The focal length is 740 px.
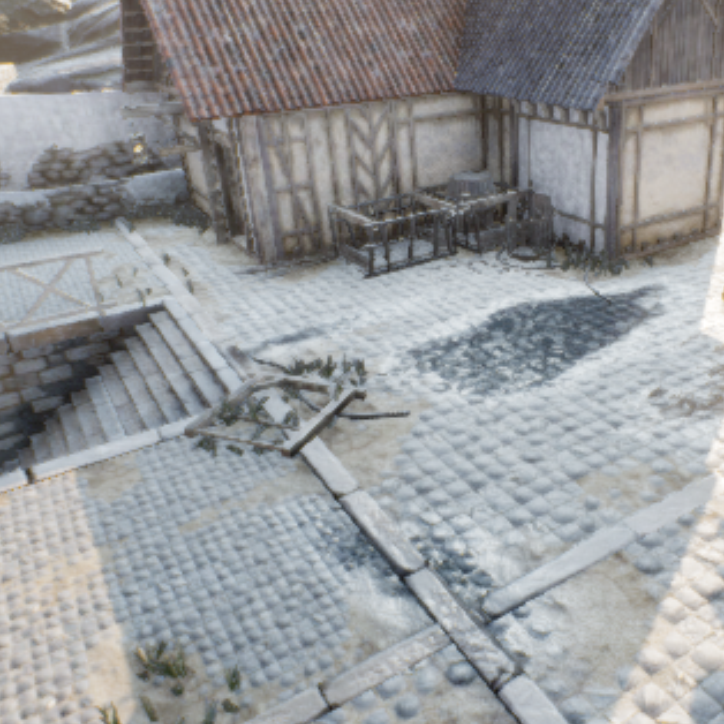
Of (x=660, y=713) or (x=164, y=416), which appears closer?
(x=660, y=713)

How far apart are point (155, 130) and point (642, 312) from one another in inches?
520

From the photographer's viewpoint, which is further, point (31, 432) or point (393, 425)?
point (31, 432)

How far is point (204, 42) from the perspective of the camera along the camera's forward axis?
13.9 m

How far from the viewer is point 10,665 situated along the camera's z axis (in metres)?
6.67

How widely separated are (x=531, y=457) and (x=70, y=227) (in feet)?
45.7

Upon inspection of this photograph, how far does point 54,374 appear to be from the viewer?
13.6m

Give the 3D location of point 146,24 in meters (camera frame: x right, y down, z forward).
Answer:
(-4.44, -7.28, 16.48)

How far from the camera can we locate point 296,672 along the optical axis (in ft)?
20.0

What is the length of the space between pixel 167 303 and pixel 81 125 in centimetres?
750

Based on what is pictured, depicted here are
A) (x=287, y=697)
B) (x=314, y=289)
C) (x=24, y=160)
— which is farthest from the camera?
(x=24, y=160)

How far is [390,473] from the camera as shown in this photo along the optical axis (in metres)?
8.24

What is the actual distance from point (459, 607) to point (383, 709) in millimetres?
1052

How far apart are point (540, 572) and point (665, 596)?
1095 millimetres

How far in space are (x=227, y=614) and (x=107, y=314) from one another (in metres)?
7.97

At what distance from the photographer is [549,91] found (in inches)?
487

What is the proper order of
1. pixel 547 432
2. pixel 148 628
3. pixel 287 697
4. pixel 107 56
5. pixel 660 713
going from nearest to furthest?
pixel 660 713 < pixel 287 697 < pixel 148 628 < pixel 547 432 < pixel 107 56

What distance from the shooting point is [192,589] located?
7.13m

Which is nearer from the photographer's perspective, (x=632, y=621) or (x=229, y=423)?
(x=632, y=621)

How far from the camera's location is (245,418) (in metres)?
9.42

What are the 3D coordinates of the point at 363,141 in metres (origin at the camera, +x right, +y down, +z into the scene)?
(0.12, -4.43, 14.74)

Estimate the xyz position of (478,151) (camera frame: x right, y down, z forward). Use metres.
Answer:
(2.65, -4.70, 15.90)

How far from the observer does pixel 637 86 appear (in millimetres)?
12029
